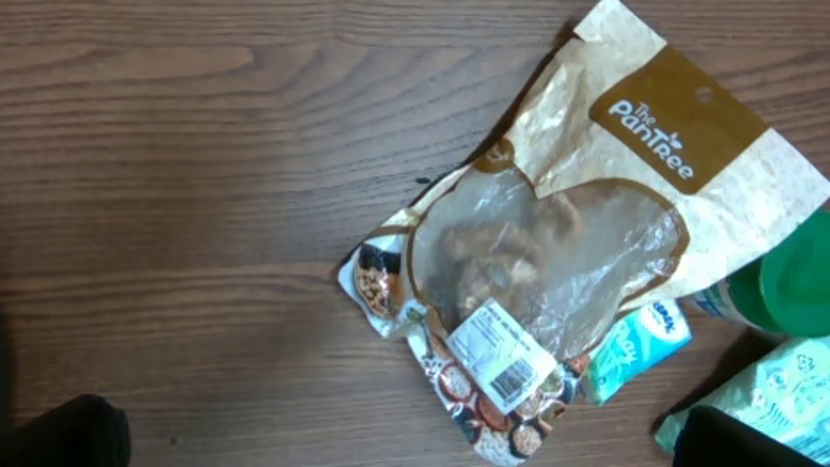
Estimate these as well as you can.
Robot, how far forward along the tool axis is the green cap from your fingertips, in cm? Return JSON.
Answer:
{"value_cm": 17.4}
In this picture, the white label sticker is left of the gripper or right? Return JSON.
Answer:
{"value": "right"}
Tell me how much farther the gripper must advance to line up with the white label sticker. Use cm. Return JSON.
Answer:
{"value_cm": 16.1}
